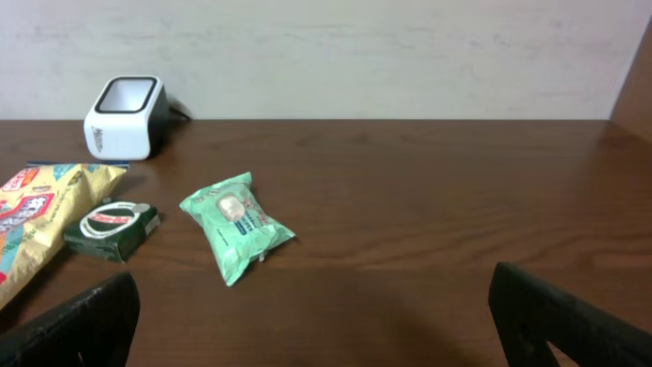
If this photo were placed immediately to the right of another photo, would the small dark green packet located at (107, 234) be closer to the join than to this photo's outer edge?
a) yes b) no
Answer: a)
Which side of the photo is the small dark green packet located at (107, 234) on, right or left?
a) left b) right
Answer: a)
